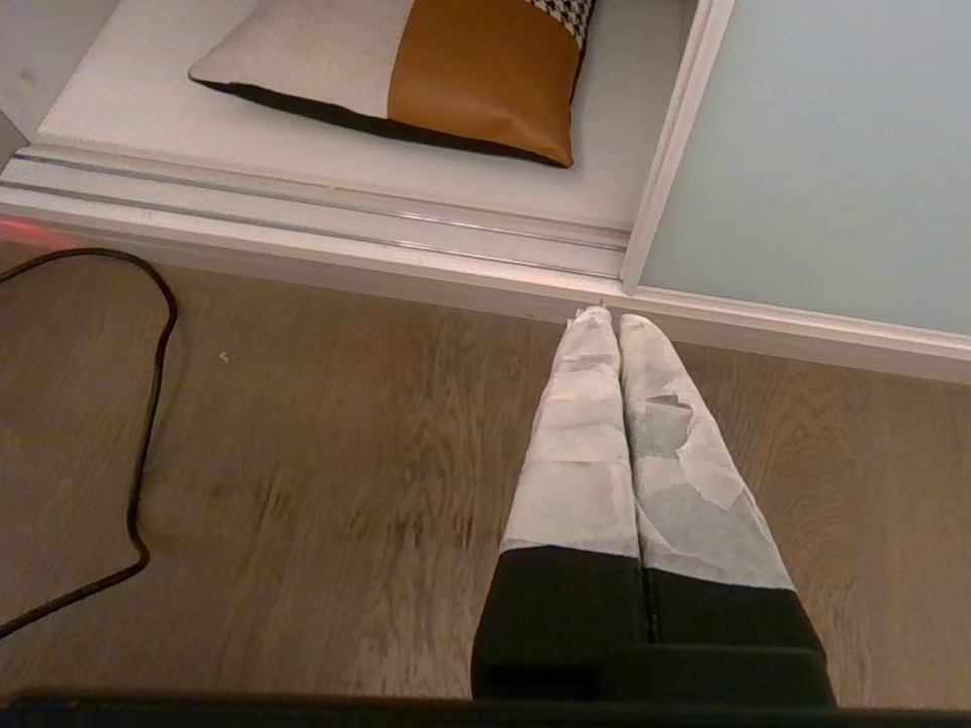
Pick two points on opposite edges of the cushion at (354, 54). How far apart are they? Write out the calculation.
Physical size ≈ 39.9 cm
Edges: (224, 38), (574, 83)
Size in the image = √((574 − 224)² + (83 − 38)²) = 353 px
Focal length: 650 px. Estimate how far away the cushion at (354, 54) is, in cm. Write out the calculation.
Distance = focal length × physical size ÷ size in the image = 650 × 39.9 ÷ 353 = 73.5 cm
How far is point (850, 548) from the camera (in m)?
0.74
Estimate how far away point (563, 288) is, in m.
0.76
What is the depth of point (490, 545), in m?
0.67
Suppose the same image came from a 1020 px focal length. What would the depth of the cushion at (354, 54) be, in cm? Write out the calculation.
Distance = focal length × physical size ÷ size in the image = 1020 × 39.9 ÷ 353 = 115.3 cm
